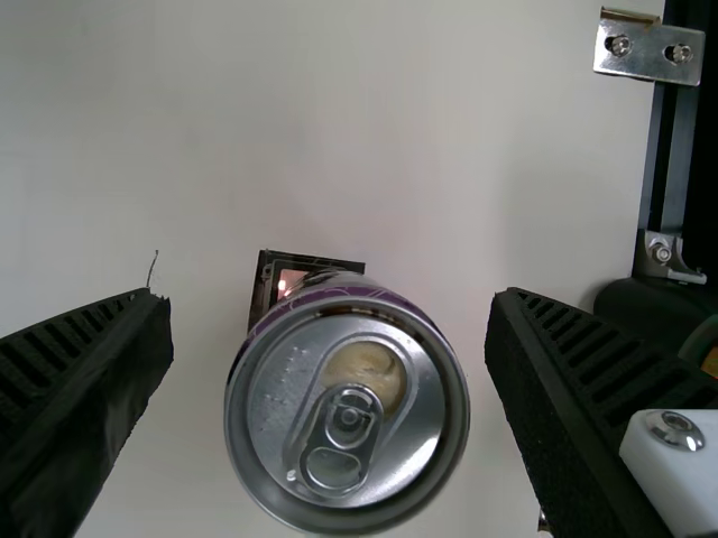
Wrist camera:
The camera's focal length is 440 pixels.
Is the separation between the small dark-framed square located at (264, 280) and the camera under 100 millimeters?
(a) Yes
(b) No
b
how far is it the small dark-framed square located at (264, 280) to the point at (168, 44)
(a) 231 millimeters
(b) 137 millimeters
b
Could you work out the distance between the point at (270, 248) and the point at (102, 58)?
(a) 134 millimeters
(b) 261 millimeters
a
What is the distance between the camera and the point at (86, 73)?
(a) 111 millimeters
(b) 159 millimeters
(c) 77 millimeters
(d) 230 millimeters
d
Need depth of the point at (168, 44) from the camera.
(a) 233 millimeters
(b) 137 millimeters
a
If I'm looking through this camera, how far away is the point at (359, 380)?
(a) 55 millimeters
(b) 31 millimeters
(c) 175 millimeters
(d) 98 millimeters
d
